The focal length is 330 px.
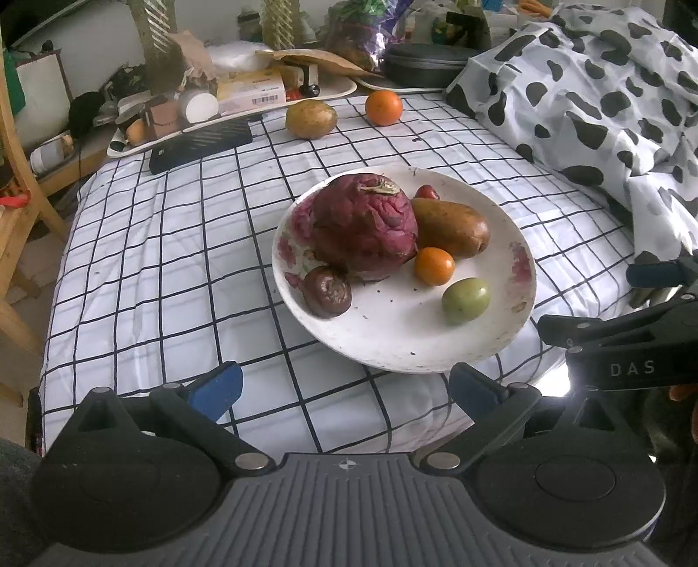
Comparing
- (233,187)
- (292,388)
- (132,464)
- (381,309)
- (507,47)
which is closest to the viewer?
(132,464)

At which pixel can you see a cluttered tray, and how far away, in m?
(227,98), 0.413 m

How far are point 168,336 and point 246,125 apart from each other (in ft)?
1.039

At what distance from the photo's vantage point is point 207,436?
2.73 inches

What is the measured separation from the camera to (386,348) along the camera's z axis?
211 mm

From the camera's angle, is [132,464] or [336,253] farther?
[336,253]

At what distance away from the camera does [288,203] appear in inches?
12.18

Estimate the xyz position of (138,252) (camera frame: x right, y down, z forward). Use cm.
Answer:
(-20.6, -3.7, 27.4)

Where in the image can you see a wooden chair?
(18, 183)

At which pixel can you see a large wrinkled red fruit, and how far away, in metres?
[364, 225], 0.196 metres

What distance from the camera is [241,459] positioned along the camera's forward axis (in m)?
0.061

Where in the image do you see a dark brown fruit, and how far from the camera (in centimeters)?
(328, 291), 21.1 centimeters

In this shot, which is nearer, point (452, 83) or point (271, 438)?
point (271, 438)

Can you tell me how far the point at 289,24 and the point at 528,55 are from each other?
1.415 feet

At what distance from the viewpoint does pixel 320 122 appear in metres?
0.354

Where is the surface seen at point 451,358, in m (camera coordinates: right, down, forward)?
(0.068, 0.044, 0.198)

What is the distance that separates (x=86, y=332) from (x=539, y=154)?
1.885 ft

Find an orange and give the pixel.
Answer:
(384, 107)

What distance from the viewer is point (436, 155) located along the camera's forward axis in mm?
364

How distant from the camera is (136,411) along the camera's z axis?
8.0 cm

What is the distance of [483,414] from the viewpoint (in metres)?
0.102

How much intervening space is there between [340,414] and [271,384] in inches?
1.95

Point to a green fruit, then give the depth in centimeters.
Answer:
(466, 300), 21.0 centimeters
